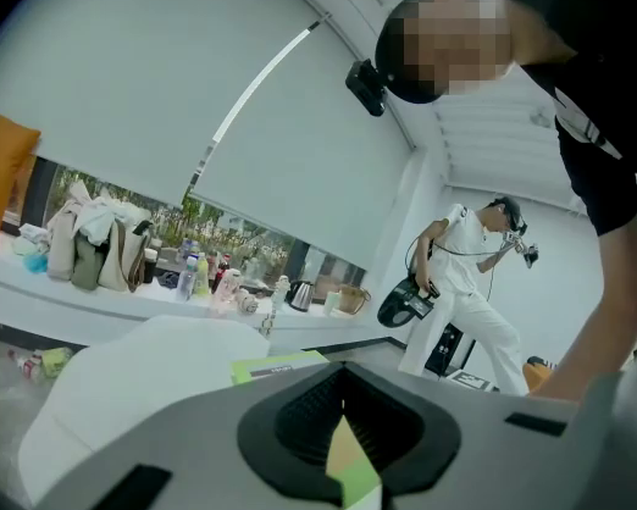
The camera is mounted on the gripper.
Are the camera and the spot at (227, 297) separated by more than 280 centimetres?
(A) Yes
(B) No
(B) No
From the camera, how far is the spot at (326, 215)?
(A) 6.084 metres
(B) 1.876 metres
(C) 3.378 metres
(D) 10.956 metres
(B) 1.876 metres
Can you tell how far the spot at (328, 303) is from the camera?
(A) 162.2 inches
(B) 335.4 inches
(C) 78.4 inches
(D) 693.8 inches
(C) 78.4 inches
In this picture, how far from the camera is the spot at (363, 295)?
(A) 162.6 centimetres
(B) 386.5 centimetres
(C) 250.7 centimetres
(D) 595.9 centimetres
(C) 250.7 centimetres
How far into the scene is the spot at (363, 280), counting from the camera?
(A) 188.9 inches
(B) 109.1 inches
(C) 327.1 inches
(B) 109.1 inches
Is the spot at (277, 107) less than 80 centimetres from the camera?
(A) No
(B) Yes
(A) No
